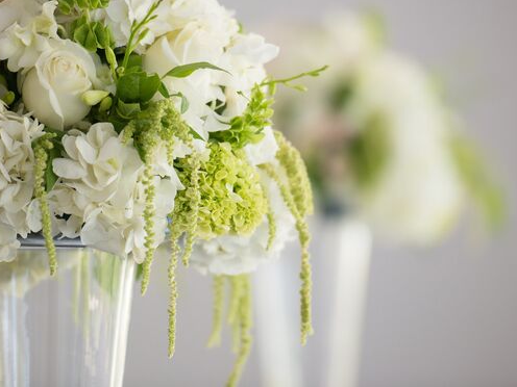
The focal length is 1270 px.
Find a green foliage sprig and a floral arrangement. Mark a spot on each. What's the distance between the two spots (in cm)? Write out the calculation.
Green foliage sprig: pixel (479, 182), depth ≈ 153.7 cm
Floral arrangement: pixel (378, 133), depth ≈ 148.8 cm
Gap in the image plane ≈ 14.0 cm
Depth gap = 153.7 - 148.8 = 4.9 cm
Distance = √(gap in the image plane² + depth gap²) = √(14.0² + 4.9²) = 14.8 cm
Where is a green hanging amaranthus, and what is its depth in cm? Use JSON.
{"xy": [299, 210], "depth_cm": 84.5}
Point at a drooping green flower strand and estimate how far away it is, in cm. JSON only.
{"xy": [304, 250], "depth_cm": 82.6}
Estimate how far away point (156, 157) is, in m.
0.770
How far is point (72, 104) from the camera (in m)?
0.766
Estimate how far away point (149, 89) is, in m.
0.768
